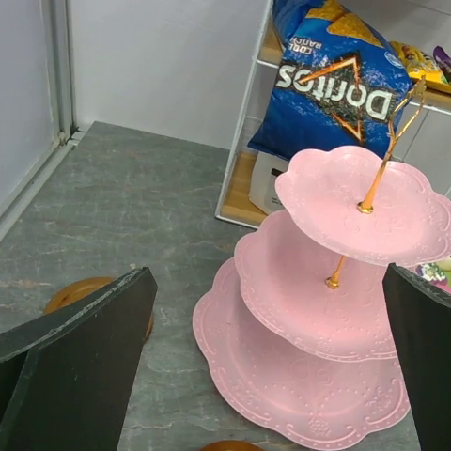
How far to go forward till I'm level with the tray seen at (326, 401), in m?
0.048 metres
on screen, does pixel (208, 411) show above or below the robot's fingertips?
below
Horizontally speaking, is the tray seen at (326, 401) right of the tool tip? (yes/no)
yes
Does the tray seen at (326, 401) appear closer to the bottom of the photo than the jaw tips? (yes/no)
yes
